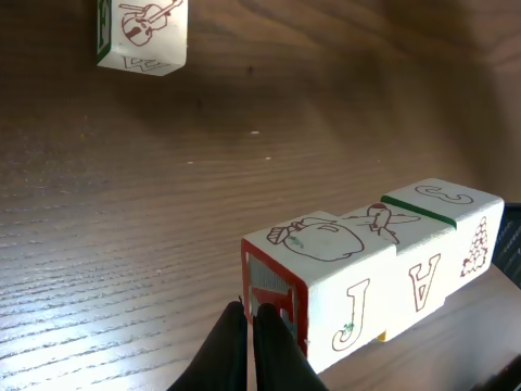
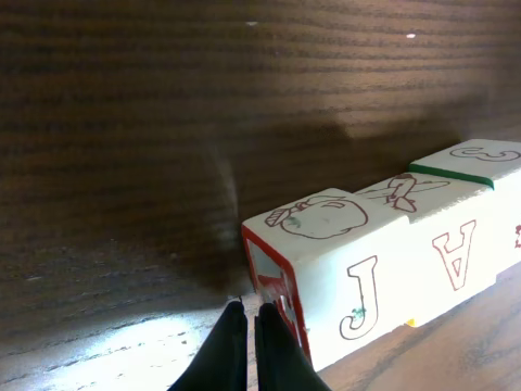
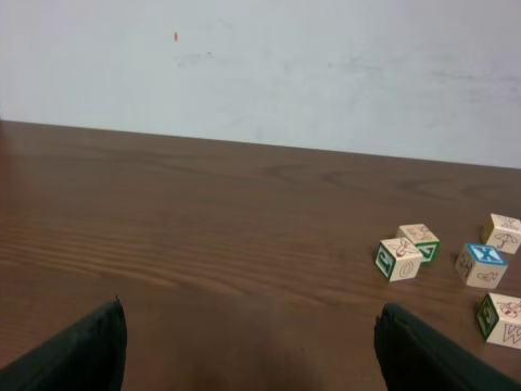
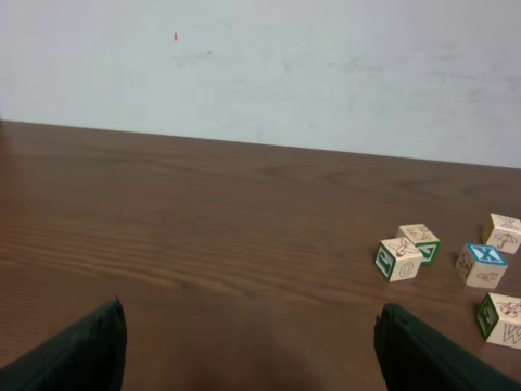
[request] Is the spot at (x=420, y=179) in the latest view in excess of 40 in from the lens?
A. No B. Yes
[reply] A.
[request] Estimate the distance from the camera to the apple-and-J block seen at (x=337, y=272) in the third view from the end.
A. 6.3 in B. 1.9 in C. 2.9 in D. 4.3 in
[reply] C.
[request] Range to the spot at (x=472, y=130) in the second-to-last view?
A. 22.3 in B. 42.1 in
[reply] A.
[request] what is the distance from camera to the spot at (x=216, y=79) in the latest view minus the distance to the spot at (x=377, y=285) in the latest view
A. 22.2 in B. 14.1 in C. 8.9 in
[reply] C.
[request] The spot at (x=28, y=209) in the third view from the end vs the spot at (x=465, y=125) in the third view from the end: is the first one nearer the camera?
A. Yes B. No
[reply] A.
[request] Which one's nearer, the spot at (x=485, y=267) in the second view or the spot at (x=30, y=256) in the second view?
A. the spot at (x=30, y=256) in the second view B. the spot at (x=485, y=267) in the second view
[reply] A.
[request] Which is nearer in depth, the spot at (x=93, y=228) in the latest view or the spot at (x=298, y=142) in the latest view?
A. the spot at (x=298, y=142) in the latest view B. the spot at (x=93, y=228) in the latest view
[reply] B.
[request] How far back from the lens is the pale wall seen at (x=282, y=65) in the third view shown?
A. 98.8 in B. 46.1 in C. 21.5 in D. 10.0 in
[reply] C.
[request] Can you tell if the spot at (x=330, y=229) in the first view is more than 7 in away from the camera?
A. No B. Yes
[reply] A.
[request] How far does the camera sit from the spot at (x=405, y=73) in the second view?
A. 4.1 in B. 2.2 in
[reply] A.
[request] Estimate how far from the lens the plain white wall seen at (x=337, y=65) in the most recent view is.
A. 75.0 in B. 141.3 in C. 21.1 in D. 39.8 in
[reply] C.
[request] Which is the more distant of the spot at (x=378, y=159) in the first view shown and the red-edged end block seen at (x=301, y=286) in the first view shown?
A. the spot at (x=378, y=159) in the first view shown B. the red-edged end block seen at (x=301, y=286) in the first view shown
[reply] A.
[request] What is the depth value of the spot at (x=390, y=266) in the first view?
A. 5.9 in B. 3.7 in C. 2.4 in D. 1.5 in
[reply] B.
